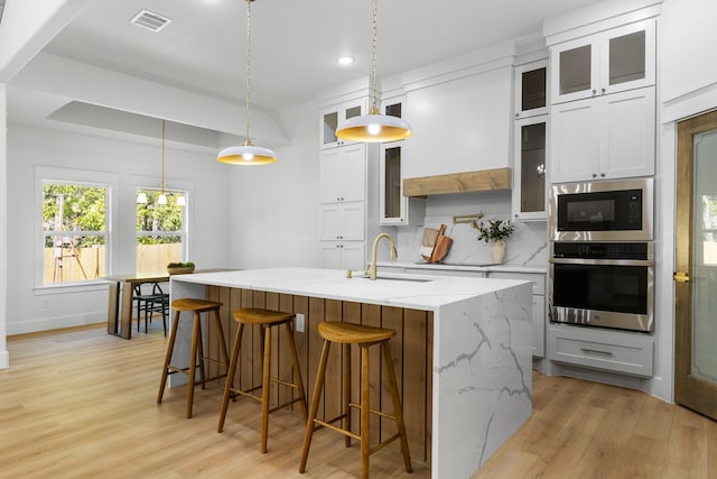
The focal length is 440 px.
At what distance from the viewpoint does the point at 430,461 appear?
231 cm

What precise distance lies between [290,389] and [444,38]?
10.6 ft

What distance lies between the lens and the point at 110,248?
241 inches

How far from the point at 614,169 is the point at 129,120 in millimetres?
5589

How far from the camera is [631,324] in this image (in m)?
3.32

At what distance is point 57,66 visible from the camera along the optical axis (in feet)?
13.6

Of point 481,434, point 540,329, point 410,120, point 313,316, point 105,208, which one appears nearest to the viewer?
point 481,434

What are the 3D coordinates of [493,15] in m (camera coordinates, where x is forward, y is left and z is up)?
(3.58, -1.09, 1.81)

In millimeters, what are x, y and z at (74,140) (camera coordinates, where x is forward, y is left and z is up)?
(5711, 3651, 1267)

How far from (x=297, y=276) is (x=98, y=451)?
4.98 ft

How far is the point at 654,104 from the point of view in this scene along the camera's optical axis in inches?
128

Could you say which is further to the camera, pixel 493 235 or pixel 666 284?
pixel 493 235

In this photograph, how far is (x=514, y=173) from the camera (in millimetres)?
4105

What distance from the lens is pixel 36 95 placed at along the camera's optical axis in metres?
4.20

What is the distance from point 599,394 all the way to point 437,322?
7.35 feet

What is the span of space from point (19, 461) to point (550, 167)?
4.07 metres

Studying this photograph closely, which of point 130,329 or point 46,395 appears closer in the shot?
point 46,395

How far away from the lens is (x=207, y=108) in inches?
211

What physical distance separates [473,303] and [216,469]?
1519mm

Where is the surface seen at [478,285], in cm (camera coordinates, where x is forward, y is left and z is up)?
(259, -70, -27)

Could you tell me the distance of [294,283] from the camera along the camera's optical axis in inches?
106

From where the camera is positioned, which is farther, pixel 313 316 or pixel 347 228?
pixel 347 228

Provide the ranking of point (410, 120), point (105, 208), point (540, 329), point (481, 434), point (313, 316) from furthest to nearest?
point (105, 208), point (410, 120), point (540, 329), point (313, 316), point (481, 434)
